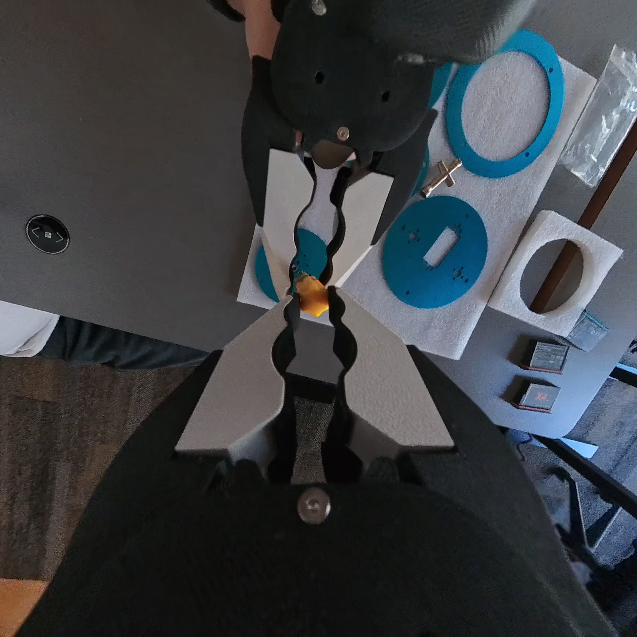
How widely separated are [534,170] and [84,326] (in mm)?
616

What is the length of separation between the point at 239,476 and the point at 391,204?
0.150 metres

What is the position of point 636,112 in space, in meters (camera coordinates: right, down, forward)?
(0.315, -0.204, 0.267)

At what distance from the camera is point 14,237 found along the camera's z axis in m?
0.246

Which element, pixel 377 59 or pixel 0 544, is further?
pixel 0 544

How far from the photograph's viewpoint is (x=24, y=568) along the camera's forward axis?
123.2 centimetres

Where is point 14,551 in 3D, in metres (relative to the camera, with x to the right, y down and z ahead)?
(-1.361, 1.045, 1.200)

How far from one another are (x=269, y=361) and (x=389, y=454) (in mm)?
45

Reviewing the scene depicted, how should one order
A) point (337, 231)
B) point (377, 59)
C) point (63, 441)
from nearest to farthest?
point (377, 59) → point (337, 231) → point (63, 441)

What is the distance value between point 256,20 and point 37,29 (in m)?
0.210

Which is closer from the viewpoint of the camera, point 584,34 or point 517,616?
point 517,616

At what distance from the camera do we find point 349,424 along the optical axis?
71 mm

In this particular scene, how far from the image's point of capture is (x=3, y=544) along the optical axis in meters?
1.182

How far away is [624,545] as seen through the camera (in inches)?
66.33

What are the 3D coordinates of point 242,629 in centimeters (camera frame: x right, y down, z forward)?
(-1.1, 4.3, 3.7)

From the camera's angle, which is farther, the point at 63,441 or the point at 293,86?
the point at 63,441

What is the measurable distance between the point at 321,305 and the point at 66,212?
269 mm

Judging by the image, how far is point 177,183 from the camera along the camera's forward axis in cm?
24.8

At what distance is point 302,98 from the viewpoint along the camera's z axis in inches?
4.68

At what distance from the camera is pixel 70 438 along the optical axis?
3.536 ft

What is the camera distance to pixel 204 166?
9.71 inches

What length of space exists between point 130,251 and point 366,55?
255 mm

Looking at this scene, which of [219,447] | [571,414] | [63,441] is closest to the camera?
[219,447]
